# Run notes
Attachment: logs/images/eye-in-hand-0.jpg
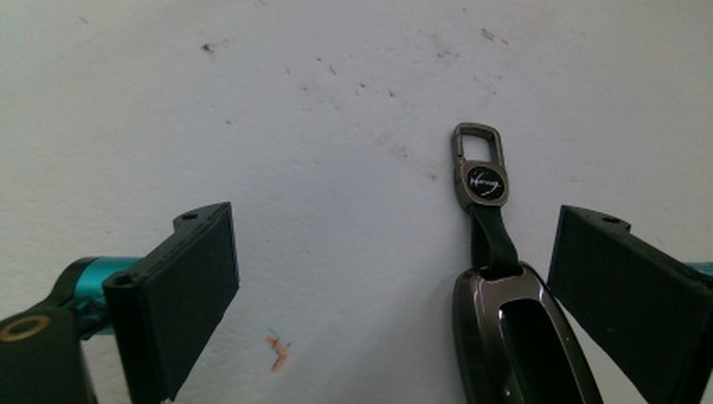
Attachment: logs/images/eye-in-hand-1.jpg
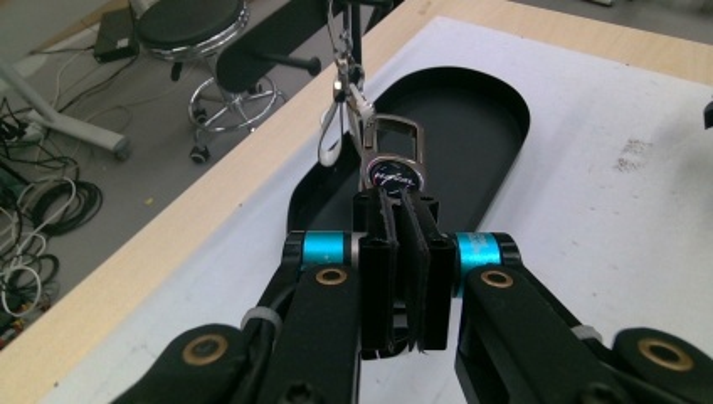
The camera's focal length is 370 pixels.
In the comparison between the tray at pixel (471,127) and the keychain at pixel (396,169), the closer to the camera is the keychain.
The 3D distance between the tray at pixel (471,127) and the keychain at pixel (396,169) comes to 27.6 cm.
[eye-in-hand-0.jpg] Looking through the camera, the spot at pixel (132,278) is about 6.2 cm away.
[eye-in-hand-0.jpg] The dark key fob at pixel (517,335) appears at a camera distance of 11.7 cm.
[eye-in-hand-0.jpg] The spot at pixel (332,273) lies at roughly 13.2 cm from the camera.
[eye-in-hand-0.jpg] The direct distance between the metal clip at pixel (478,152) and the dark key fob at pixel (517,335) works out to 8.0 cm.
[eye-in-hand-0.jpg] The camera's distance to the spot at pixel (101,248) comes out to 12.5 cm.
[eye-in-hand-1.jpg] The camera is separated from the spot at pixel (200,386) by 5.0 cm.
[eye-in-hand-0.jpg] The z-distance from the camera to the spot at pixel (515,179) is 16.1 cm.
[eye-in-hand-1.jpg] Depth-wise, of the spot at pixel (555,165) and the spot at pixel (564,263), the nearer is the spot at pixel (564,263).
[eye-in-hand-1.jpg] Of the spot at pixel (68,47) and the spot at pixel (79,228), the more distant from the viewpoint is the spot at pixel (68,47).
